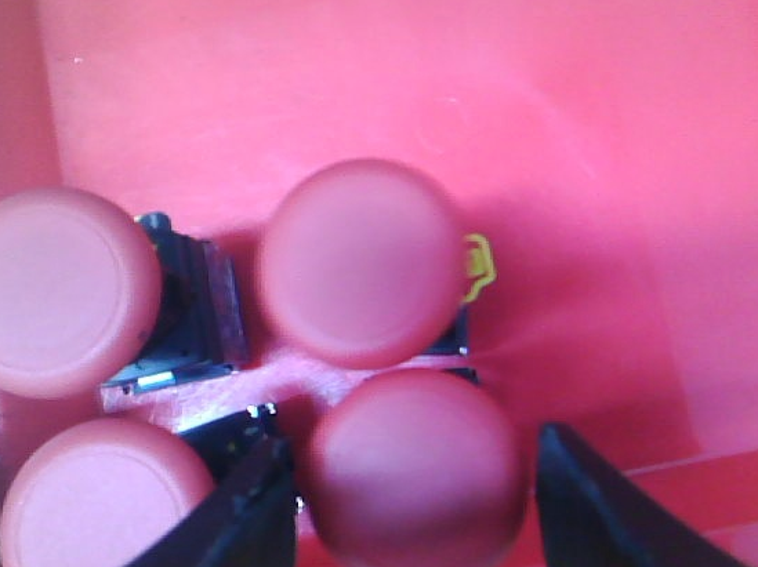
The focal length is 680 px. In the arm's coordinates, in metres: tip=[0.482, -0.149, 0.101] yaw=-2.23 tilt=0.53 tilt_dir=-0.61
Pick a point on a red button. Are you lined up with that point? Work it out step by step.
Red button: at (420, 480)
Going straight down, the gripper lands at: (424, 485)
Offset right in the picture ~ 0.000 m
Offset up in the picture ~ 0.001 m
Picture right, in the arm's axes = (cos(yaw), sin(yaw)) = (cos(-2.23), sin(-2.23)) = (-0.612, -0.790)
Picture up, in the arm's axes = (-sin(yaw), cos(yaw)) = (0.790, -0.612)
Move = offset right * picture right + offset up * picture up = 0.000 * (-0.612, -0.790) + 0.001 * (0.790, -0.612) = (0.001, -0.001) m
New position = tip + move = (0.482, -0.149) + (0.001, -0.001) = (0.483, -0.150) m
Distance to move = sqrt(0.001**2 + (-0.001)**2) = 0.001 m
Lined up (within 0.02 m)? 0.001 < 0.02, so yes
